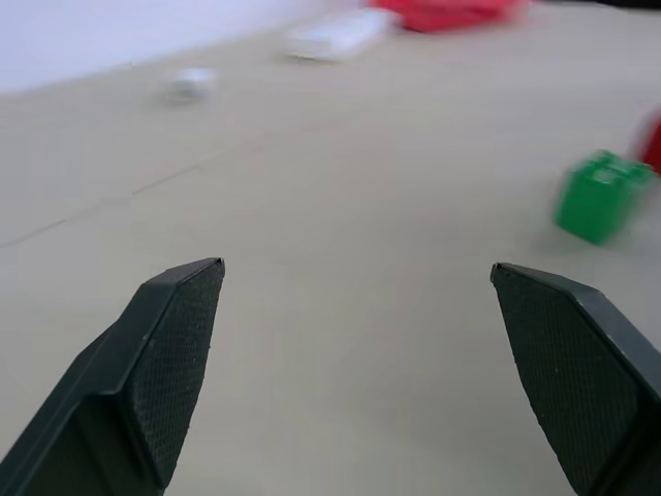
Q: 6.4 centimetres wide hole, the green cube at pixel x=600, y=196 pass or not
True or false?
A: True
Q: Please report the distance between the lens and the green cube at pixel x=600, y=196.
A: 22.9 centimetres
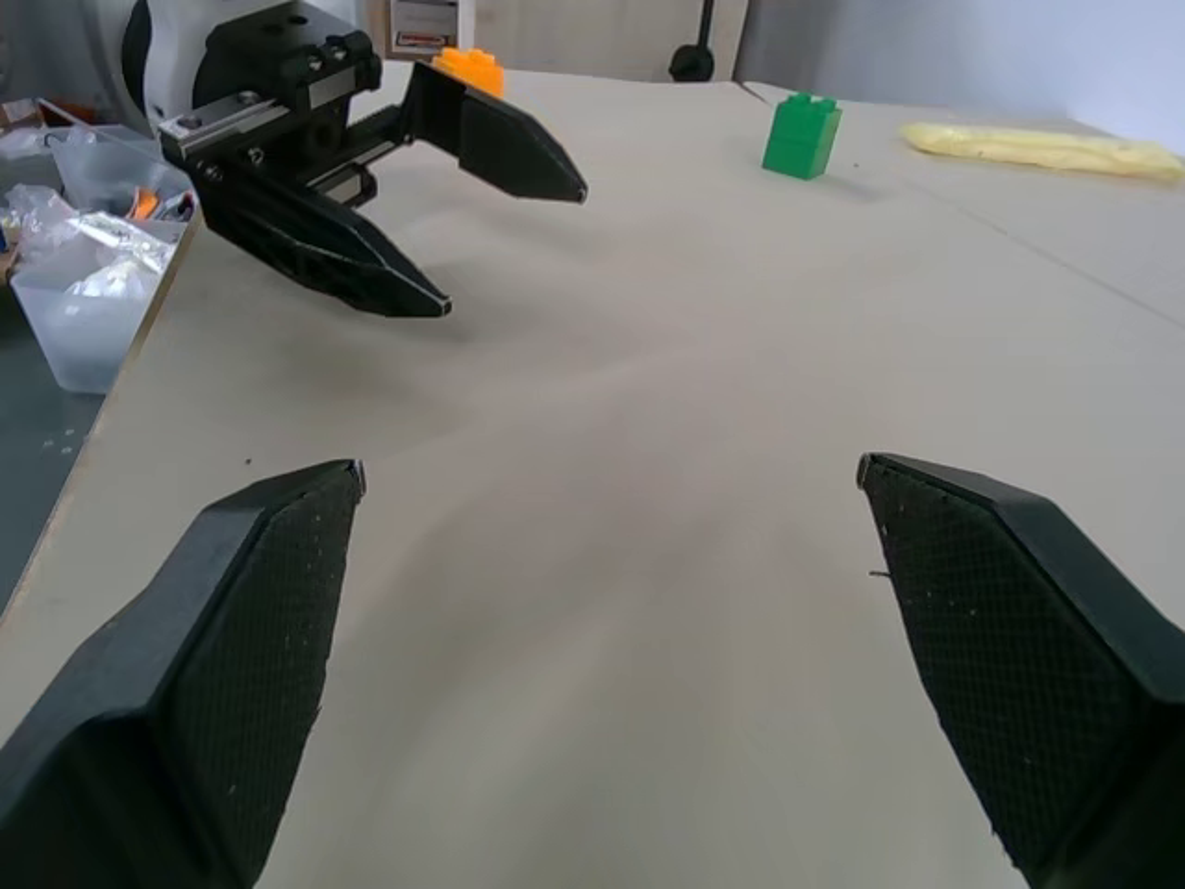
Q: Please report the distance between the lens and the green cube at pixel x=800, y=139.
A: 42.9 centimetres
